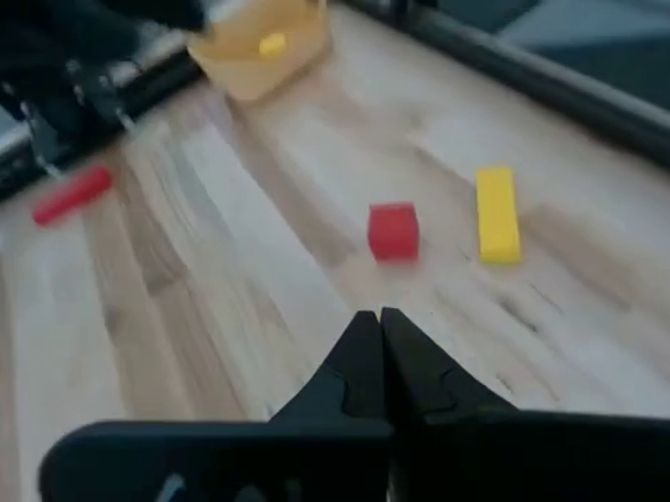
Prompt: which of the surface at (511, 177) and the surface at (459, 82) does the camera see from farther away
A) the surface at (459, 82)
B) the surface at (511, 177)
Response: A

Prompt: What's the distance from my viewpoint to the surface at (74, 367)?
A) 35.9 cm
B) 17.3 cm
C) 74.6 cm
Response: A

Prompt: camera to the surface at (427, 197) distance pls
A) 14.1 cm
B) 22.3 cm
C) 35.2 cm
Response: C

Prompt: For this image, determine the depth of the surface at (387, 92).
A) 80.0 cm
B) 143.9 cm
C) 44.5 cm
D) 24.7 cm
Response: C

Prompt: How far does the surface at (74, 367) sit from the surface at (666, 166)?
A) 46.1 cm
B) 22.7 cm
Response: A

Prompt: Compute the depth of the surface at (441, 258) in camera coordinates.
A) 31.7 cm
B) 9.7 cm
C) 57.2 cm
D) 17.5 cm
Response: A

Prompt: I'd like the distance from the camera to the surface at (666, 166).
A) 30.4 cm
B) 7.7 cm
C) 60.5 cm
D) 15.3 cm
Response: A

